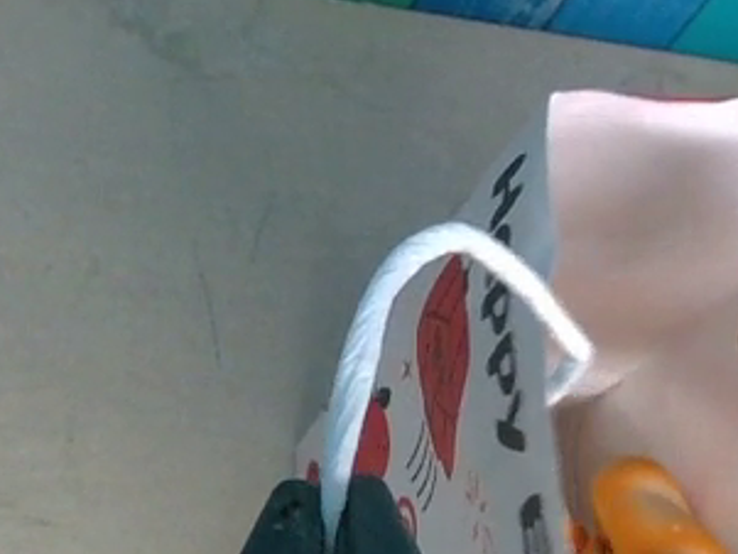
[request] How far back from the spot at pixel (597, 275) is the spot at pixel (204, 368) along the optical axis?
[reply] 15 cm.
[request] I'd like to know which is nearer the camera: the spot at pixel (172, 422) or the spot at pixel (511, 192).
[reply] The spot at pixel (511, 192).
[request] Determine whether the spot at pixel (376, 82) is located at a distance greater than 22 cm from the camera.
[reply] Yes.
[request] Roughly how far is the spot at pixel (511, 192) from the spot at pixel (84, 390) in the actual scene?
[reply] 26 cm.
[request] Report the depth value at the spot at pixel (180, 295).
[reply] 44 cm.
